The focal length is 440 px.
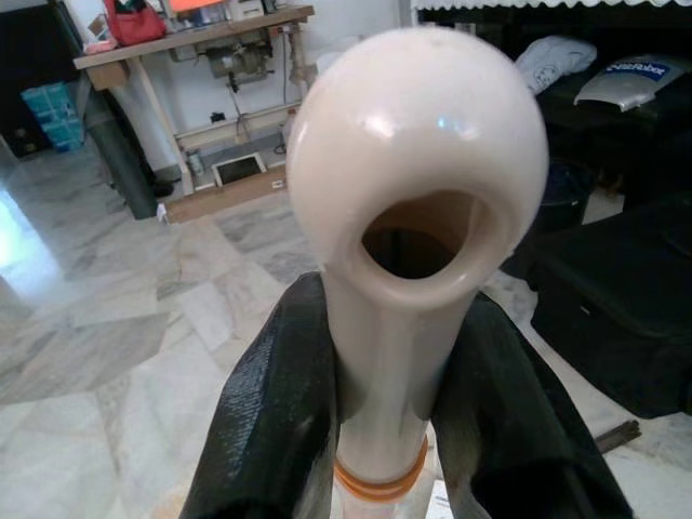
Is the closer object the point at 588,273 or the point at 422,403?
the point at 422,403

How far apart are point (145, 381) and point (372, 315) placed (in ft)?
4.141

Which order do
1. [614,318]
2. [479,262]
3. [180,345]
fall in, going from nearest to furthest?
[479,262]
[614,318]
[180,345]

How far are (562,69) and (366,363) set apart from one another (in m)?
1.365

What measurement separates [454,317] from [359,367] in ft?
0.058

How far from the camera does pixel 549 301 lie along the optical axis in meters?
0.969

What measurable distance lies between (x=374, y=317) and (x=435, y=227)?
16 millimetres

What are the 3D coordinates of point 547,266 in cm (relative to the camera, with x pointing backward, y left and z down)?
(-92.9, -41.4, 1.8)

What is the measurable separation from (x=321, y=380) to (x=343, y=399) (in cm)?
1.9

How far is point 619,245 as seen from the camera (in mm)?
917

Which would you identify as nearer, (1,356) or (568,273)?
(568,273)

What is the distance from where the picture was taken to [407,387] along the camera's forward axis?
7.2 cm

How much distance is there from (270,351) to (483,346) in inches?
1.32

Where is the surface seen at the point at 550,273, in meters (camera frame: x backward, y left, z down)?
(-0.926, -0.419, 0.032)

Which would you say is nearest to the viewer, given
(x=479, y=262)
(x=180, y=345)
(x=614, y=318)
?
(x=479, y=262)

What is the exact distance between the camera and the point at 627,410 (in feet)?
2.881

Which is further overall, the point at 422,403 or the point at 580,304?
the point at 580,304

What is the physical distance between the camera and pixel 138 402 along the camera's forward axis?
1096 millimetres

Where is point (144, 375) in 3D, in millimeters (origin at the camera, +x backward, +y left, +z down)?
(-1171, 551, 314)

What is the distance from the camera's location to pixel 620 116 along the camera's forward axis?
1004 mm

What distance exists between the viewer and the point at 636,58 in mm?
1070

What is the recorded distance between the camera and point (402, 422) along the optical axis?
0.267 feet

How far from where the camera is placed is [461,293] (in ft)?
0.197
